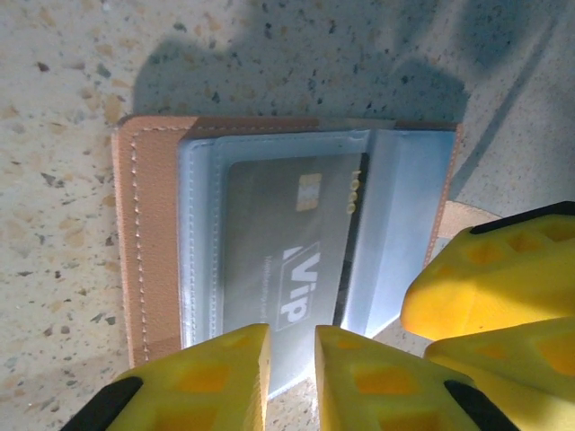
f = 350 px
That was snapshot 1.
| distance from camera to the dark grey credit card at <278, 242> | 10 cm. |
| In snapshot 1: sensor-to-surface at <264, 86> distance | 9 cm. |
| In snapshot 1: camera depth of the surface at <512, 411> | 7 cm. |
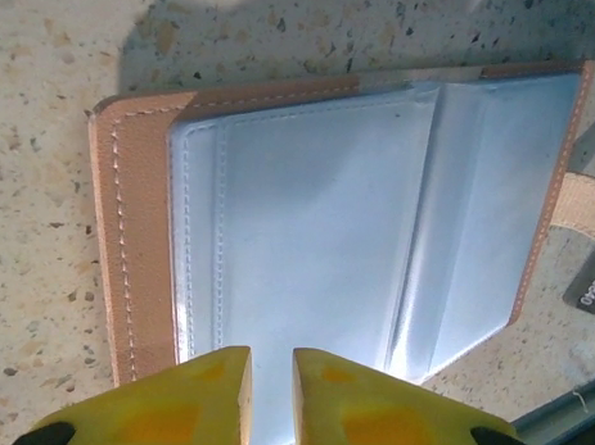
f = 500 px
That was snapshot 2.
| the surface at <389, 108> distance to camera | 11 cm. |
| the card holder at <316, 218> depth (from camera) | 11 cm. |
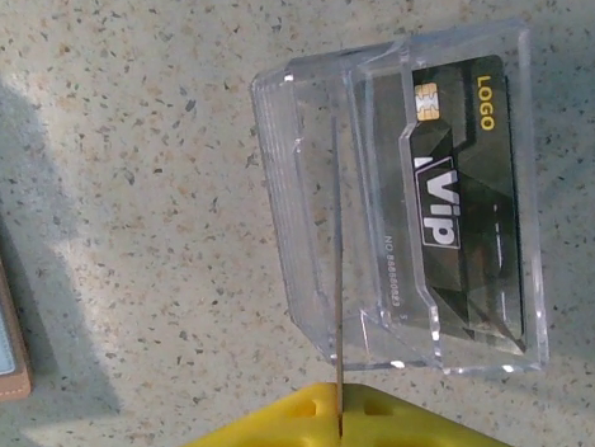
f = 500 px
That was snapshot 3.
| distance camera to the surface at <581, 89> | 19 cm. |
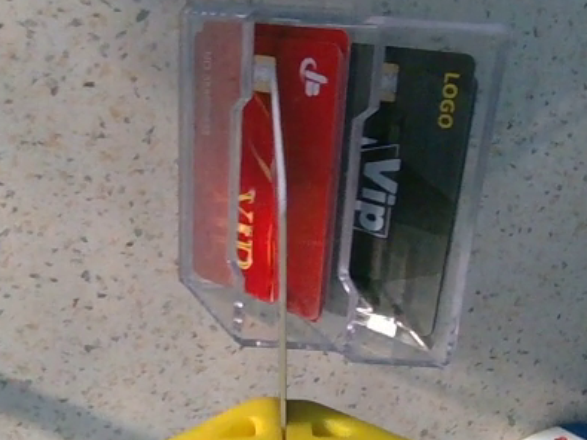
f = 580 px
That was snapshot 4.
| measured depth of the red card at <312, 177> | 18 cm. |
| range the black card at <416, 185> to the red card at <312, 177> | 3 cm. |
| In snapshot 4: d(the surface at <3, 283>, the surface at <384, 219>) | 14 cm. |
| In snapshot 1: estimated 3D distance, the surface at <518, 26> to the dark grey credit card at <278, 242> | 19 cm. |
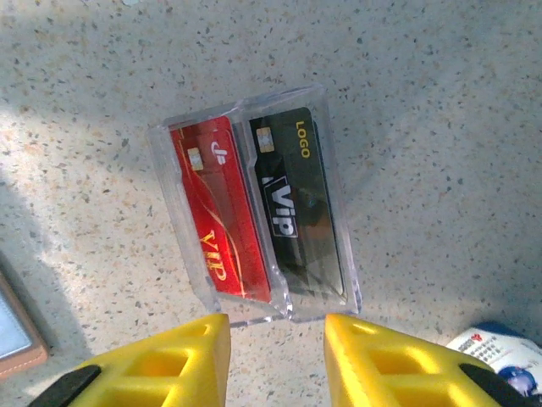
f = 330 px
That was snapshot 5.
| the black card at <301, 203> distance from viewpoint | 15 cm. |
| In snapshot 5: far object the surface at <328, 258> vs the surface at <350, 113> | The surface at <350, 113>. |
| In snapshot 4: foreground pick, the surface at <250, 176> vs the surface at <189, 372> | The surface at <250, 176>. |
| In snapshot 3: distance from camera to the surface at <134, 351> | 22 cm. |
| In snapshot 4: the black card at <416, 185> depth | 17 cm. |
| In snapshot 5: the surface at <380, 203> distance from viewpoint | 21 cm. |
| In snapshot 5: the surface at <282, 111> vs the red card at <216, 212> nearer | The surface at <282, 111>. |
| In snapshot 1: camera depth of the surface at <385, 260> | 15 cm. |
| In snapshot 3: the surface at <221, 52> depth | 19 cm. |
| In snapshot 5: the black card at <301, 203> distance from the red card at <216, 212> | 4 cm. |
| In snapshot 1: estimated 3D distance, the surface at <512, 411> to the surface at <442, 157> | 11 cm. |
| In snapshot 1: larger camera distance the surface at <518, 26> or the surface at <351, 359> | The surface at <518, 26>. |
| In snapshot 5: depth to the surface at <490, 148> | 21 cm. |
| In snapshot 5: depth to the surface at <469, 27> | 19 cm. |
